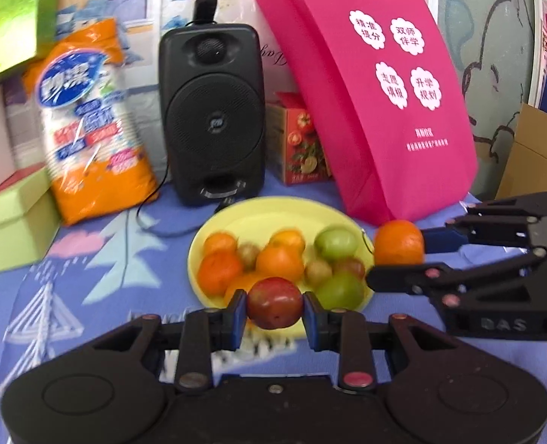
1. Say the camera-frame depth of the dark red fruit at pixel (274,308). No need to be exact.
136 mm
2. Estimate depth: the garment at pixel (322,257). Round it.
no garment visible
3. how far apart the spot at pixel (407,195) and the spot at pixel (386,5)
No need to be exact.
365 mm
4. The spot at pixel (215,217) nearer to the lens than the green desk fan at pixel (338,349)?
not found
